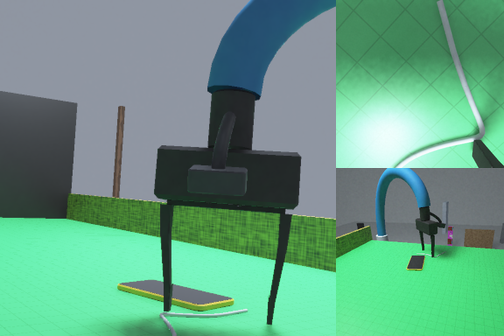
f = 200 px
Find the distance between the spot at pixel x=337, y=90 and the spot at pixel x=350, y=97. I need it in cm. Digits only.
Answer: 1.0
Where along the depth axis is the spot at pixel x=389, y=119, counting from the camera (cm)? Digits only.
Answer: 14.7
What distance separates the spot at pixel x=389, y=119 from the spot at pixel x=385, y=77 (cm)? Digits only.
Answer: 3.2
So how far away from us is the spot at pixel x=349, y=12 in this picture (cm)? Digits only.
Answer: 12.9
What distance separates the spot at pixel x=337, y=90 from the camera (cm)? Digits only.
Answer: 13.9
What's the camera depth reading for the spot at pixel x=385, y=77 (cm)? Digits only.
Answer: 14.0
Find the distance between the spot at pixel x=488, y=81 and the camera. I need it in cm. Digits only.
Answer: 14.9
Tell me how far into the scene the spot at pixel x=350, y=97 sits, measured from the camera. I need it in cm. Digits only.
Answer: 14.1
